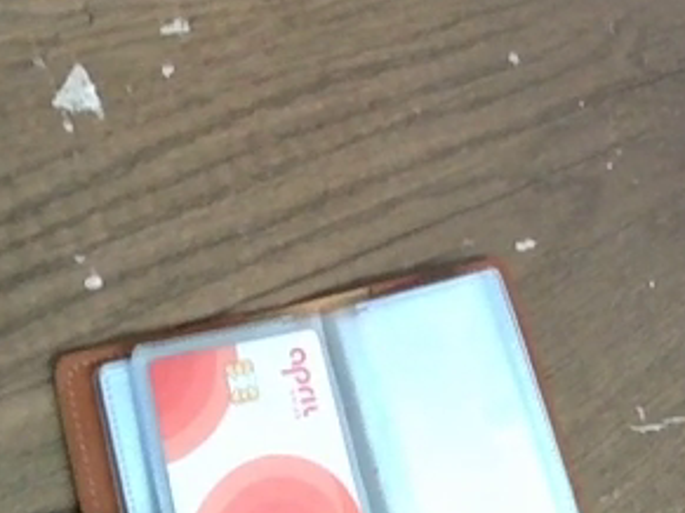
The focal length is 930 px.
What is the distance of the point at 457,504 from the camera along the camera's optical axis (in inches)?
11.30

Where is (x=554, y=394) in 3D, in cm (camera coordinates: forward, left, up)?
(33.2, -7.4, -4.7)

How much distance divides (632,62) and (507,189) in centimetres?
10.3

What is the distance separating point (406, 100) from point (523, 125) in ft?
0.175

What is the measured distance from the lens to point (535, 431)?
0.300m

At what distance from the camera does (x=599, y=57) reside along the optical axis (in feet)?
1.278

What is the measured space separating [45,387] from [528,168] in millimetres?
195

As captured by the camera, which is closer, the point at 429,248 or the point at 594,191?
the point at 429,248

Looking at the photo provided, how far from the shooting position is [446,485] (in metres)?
0.287

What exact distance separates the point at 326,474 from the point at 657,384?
149 millimetres

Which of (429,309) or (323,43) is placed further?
(323,43)

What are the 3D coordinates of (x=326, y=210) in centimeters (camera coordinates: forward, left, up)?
(30.8, 0.6, 1.6)

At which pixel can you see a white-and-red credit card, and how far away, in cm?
(260, 500), 26.1 cm

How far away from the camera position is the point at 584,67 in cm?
38.4

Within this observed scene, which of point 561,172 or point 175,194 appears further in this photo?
point 561,172

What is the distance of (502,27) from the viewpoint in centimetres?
36.8

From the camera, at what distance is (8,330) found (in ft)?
0.826

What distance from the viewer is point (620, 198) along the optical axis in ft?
1.221
